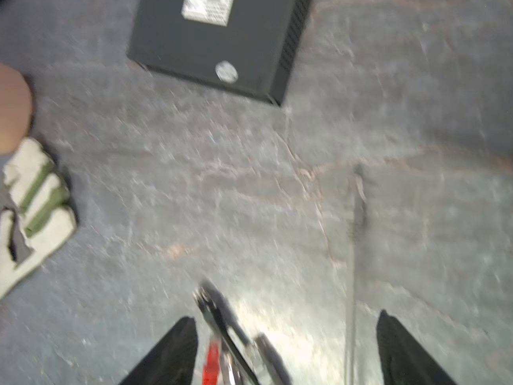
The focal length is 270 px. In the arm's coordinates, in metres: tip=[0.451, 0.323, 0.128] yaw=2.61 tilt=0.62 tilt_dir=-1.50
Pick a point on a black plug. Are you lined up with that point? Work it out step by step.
Black plug: pixel (207, 300)
Going straight down, the gripper lands at: (340, 257)
Error right in the image ~ -0.116 m
Error up in the image ~ -0.043 m
Image right, in the arm's axes = (cos(yaw), sin(yaw)) = (cos(2.61), sin(2.61)) = (-0.862, 0.507)
Image up, in the arm's axes = (-sin(yaw), cos(yaw)) = (-0.507, -0.862)
Move = error right * image right + error up * image up = -0.116 * (-0.862, 0.507) + (-0.043) * (-0.507, -0.862) = (0.122, -0.022) m
Target = tip + move = (0.451, 0.323) + (0.122, -0.022) = (0.573, 0.301) m
Length of the move = sqrt(0.122**2 + (-0.022)**2) = 0.124 m
Lined up (within 0.02 m)? 0.124 >= 0.02, so no
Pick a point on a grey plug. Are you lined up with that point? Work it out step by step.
Grey plug: pixel (357, 181)
Going straight down, the gripper lands at: (340, 257)
Error right in the image ~ 0.014 m
Error up in the image ~ 0.053 m
Image right, in the arm's axes = (cos(yaw), sin(yaw)) = (cos(2.61), sin(2.61)) = (-0.862, 0.507)
Image up, in the arm's axes = (-sin(yaw), cos(yaw)) = (-0.507, -0.862)
Move = error right * image right + error up * image up = 0.014 * (-0.862, 0.507) + 0.053 * (-0.507, -0.862) = (-0.039, -0.039) m
Target = tip + move = (0.451, 0.323) + (-0.039, -0.039) = (0.412, 0.284) m
Length of the move = sqrt((-0.039)**2 + (-0.039)**2) = 0.055 m
Lined up (within 0.02 m)? 0.055 >= 0.02, so no
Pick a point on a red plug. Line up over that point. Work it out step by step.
Red plug: pixel (210, 367)
Going straight down, the gripper lands at: (340, 257)
Error right in the image ~ -0.108 m
Error up in the image ~ -0.091 m
Image right, in the arm's axes = (cos(yaw), sin(yaw)) = (cos(2.61), sin(2.61)) = (-0.862, 0.507)
Image up, in the arm's axes = (-sin(yaw), cos(yaw)) = (-0.507, -0.862)
Move = error right * image right + error up * image up = -0.108 * (-0.862, 0.507) + (-0.091) * (-0.507, -0.862) = (0.139, 0.024) m
Target = tip + move = (0.451, 0.323) + (0.139, 0.024) = (0.590, 0.347) m
Length of the move = sqrt(0.139**2 + 0.024**2) = 0.141 m
Lined up to begin with (within 0.02 m)? 0.141 >= 0.02, so no
